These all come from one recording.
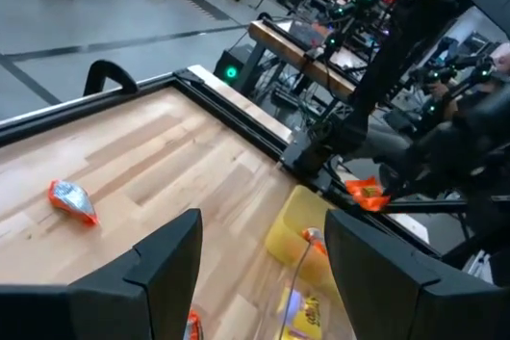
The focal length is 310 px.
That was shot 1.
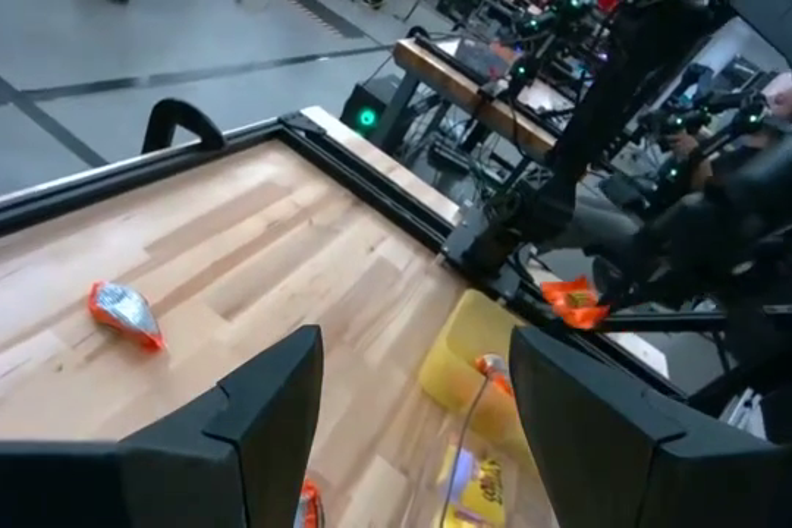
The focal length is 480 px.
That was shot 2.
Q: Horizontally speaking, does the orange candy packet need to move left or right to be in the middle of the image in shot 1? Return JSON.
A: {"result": "right"}
